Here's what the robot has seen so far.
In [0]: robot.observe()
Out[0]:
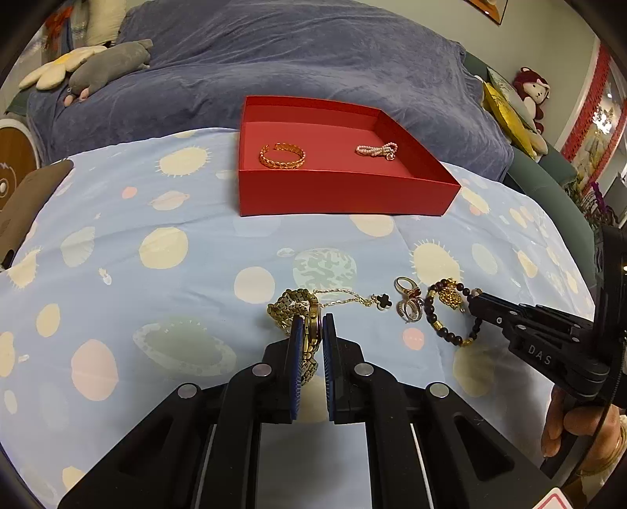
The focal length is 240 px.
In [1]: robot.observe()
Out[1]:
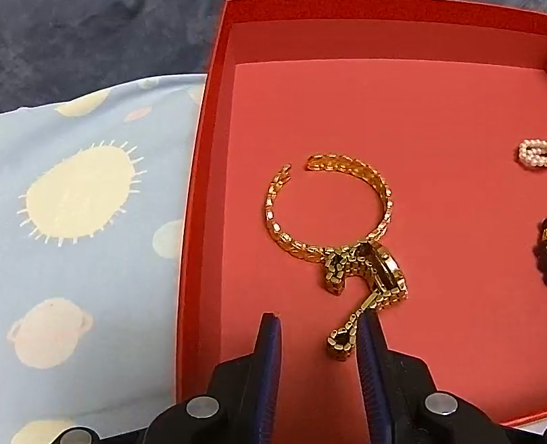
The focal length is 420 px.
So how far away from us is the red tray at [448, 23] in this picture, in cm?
23.9

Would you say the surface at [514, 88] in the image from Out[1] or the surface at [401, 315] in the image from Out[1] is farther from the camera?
surface at [514, 88] in the image from Out[1]

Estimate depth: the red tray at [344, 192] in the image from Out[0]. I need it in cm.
21.4

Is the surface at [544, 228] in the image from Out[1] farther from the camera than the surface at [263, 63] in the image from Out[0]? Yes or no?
no

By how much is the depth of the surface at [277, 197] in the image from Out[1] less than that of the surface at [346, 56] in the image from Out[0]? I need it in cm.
59.6

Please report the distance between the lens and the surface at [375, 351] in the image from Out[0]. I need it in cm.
16.0

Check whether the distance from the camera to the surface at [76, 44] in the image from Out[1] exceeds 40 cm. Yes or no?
yes

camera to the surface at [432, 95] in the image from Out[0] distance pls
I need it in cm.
83.9

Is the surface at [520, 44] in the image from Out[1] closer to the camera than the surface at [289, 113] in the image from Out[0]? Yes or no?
yes

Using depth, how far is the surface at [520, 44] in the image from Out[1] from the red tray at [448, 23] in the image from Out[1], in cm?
6.0

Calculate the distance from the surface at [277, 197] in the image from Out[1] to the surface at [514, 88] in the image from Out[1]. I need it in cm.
18.8

